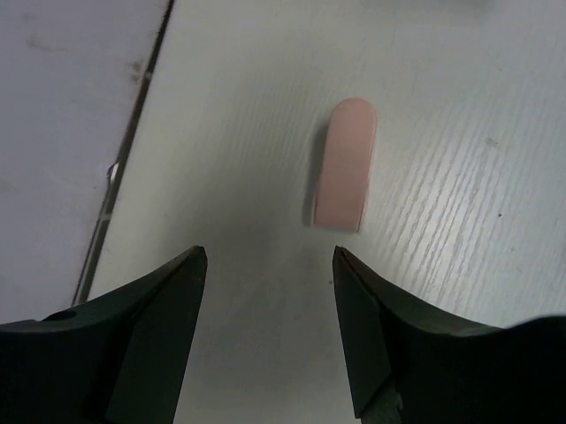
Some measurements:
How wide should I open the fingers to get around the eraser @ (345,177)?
Somewhere near 23 mm.
